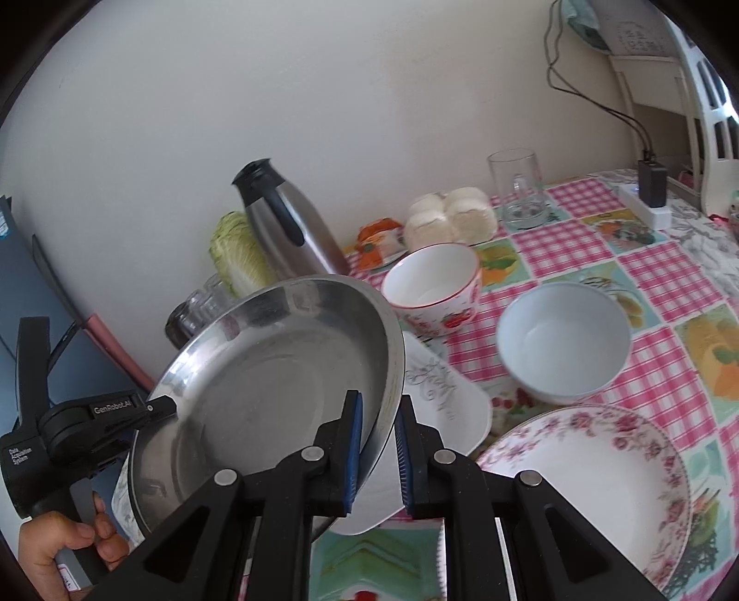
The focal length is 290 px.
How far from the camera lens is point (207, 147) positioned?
0.505m

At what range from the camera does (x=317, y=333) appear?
205 millimetres

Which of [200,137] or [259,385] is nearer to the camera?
[259,385]

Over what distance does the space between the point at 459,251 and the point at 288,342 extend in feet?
0.719

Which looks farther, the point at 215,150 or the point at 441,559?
the point at 215,150

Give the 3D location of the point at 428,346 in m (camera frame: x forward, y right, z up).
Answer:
(0.313, 0.061, -0.023)

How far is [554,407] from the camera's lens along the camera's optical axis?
0.641 feet

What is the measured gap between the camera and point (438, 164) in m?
0.521

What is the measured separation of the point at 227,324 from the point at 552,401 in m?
0.277

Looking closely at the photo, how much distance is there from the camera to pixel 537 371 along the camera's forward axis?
20.3cm

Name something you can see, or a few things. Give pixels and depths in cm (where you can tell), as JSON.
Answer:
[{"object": "power strip", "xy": [657, 218]}, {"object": "glass mug", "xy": [520, 190]}, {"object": "white square plate", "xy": [444, 398], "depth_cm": 24.1}, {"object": "floral plate", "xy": [591, 481], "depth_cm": 13.3}, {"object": "strawberry-patterned bowl", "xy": [434, 287], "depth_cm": 35.4}, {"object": "plain white bowl", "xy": [564, 342], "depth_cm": 20.7}]

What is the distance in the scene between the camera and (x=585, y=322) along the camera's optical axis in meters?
0.201

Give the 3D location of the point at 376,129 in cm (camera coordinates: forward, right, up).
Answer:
(48.3, 0.3, 40.3)

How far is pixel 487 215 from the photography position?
37.2cm

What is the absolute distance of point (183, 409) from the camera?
21.0 centimetres

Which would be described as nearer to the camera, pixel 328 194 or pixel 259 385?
pixel 259 385

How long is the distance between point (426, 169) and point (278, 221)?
0.340 metres

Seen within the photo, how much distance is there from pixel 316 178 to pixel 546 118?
1.765 feet
